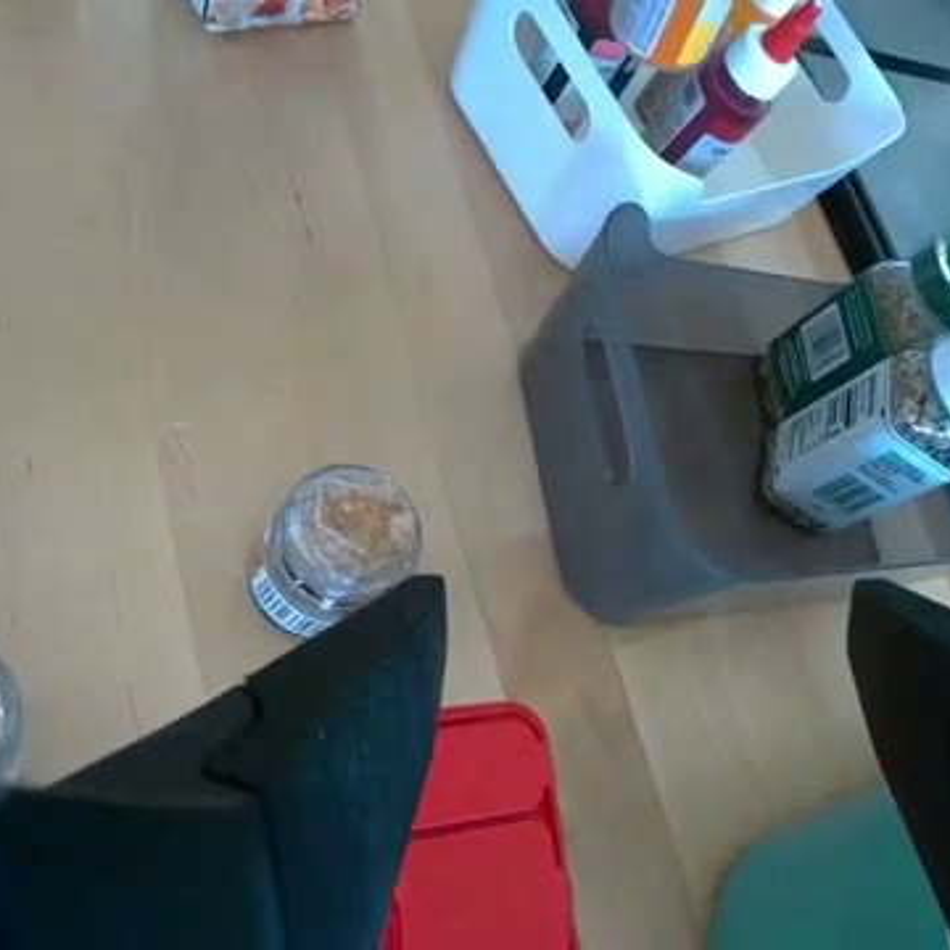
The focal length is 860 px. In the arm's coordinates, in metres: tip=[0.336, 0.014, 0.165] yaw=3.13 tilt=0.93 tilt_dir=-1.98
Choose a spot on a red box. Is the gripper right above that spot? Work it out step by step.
Red box: pixel (471, 808)
Where the gripper would land: (328, 779)
Error right in the image ≈ 0.015 m
Error up in the image ≈ -0.014 m
Image right, in the arm's axes = (cos(yaw), sin(yaw)) = (cos(3.13), sin(3.13)) = (-1.000, 0.012)
Image up, in the arm's axes = (-sin(yaw), cos(yaw)) = (-0.012, -1.000)
Move = error right × image right + error up × image up = 0.015 × (-1.000, 0.012) + (-0.014) × (-0.012, -1.000) = (-0.015, 0.014) m
Target = tip + move = (0.336, 0.014) + (-0.015, 0.014) = (0.321, 0.028) m
Length of the move = √((-0.015)² + 0.014²) = 0.021 m
Lined up (within 0.02 m)? 0.021 ≥ 0.02, so no
